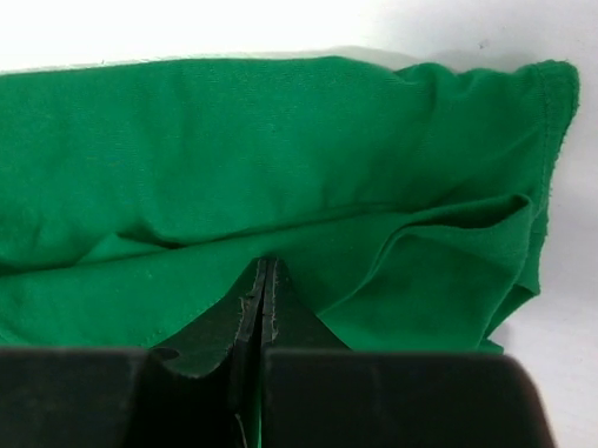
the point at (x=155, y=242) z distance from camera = 16.2 centimetres
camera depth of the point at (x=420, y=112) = 13.4 centimetres
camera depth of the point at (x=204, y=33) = 14.3 centimetres
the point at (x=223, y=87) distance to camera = 14.3 centimetres
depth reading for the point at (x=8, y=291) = 15.1 centimetres
